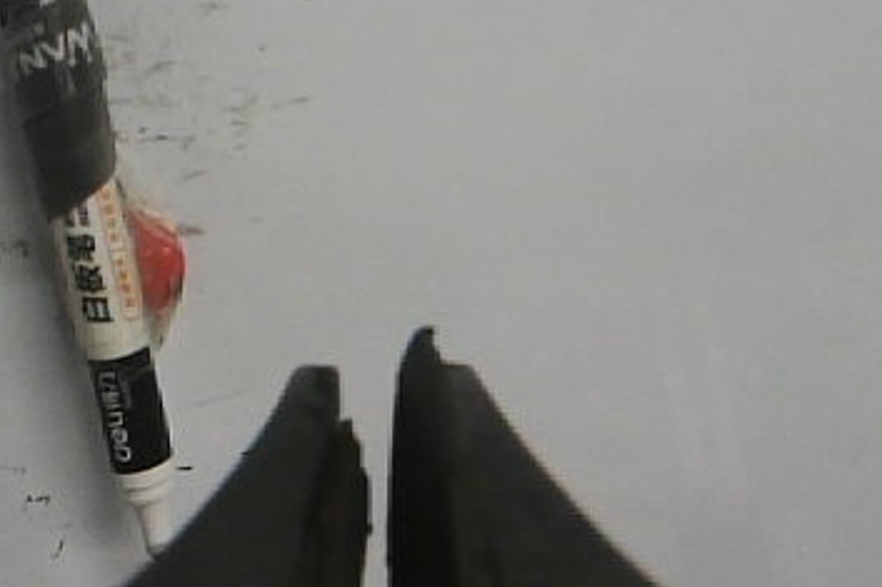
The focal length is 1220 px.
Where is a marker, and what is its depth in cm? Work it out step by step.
Position in the image: (51, 38)
Edge pixels: (61, 277), (137, 260)
Apparent size = sqrt((137 - 61)**2 + (277 - 260)**2) = 78 px
True size ~ 1.7 cm
Distance from the camera = focal length * true size / apparent size = 1220 * 1.7 / 78 = 26.6 cm
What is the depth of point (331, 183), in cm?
30.3
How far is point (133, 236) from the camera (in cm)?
27.9
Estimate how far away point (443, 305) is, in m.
0.314
